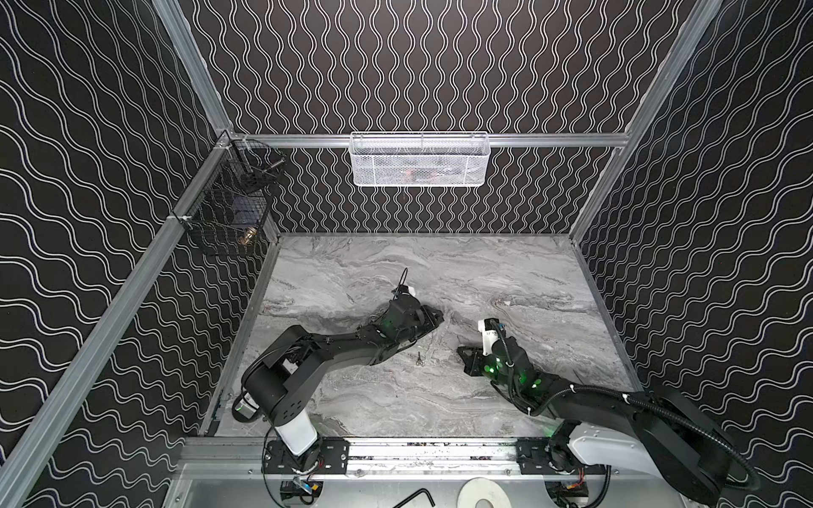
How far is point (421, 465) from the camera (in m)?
0.752
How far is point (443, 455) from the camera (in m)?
0.769
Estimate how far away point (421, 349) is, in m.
0.940
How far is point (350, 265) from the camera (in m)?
1.140
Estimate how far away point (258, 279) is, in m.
1.158
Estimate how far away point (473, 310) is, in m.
1.024
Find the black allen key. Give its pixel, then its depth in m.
(424, 490), 0.714 m
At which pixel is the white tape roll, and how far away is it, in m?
(477, 488), 0.714 m
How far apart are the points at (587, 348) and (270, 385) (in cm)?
87.8
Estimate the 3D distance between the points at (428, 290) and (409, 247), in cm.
20.6
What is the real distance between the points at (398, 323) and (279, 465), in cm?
44.3
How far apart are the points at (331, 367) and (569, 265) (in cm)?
95.3
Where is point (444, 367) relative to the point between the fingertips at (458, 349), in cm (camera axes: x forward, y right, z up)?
3.7, -3.5, -6.3
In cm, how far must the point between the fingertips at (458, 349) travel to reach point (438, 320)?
10.1
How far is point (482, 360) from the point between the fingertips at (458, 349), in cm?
10.7
